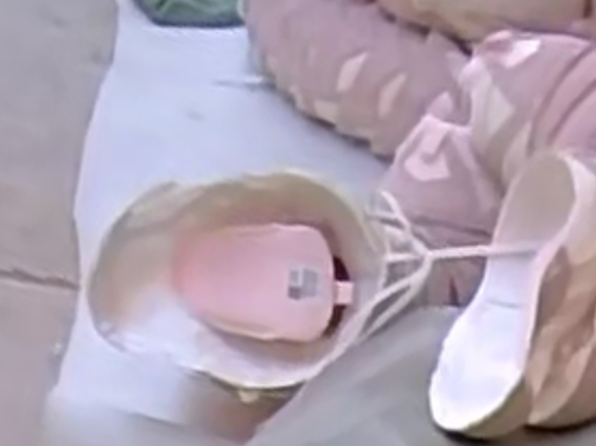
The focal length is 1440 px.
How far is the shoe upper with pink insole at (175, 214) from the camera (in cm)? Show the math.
Edges: (88, 279), (383, 279)
True size ≈ 21.0 cm
Size in pixels = 383 − 88 = 295 px
Distance = focal length × true size / size in pixels = 1440 × 21.0 / 295 = 102.5 cm
